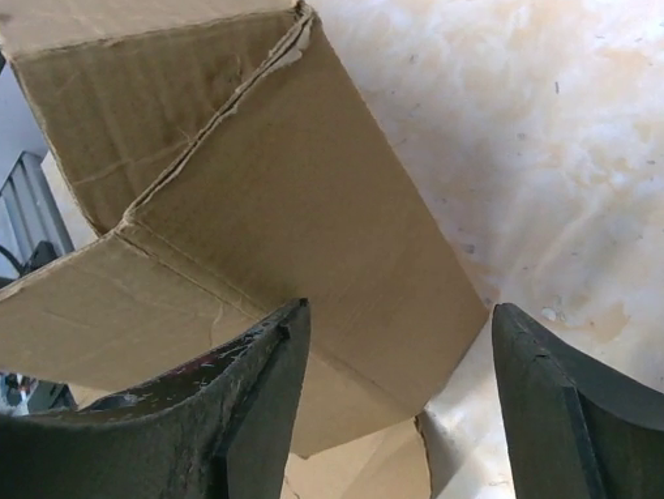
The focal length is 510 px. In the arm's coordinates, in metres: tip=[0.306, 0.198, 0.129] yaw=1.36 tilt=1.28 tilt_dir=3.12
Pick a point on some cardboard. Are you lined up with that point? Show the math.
Cardboard: at (239, 182)
Going straight down, the gripper lands at: (528, 364)
Error right in the picture ≈ -0.014 m
Error up in the picture ≈ 0.026 m
Picture right, in the arm's axes = (cos(yaw), sin(yaw)) = (cos(1.36), sin(1.36)) = (0.209, 0.978)
Picture up, in the arm's axes = (-sin(yaw), cos(yaw)) = (-0.978, 0.209)
Move = error right × picture right + error up × picture up = -0.014 × (0.209, 0.978) + 0.026 × (-0.978, 0.209) = (-0.028, -0.008) m
Target = tip + move = (0.306, 0.198) + (-0.028, -0.008) = (0.278, 0.190) m
Length of the move = √((-0.028)² + (-0.008)²) = 0.029 m
Lined up (within 0.02 m)? 0.029 ≥ 0.02, so no
